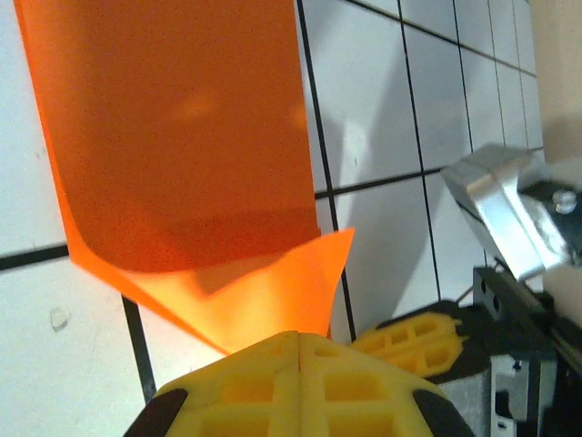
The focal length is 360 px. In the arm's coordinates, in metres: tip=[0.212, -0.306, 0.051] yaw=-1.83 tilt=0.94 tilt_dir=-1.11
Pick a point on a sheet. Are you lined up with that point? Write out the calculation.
Sheet: pixel (182, 137)
Going straight down, the gripper lands at: (207, 329)
Error right in the image ≈ -0.012 m
Error up in the image ≈ 0.064 m
Image right, in the arm's axes = (cos(yaw), sin(yaw)) = (cos(-1.83), sin(-1.83)) = (-0.256, -0.967)
Image up, in the arm's axes = (-sin(yaw), cos(yaw)) = (0.967, -0.256)
Move = error right · image right + error up · image up = -0.012 · (-0.256, -0.967) + 0.064 · (0.967, -0.256) = (0.065, -0.005) m
Target = tip + move = (0.212, -0.306) + (0.065, -0.005) = (0.277, -0.311) m
Length of the move = √(0.065² + (-0.005)²) = 0.065 m
Lined up (within 0.02 m)? 0.065 ≥ 0.02, so no
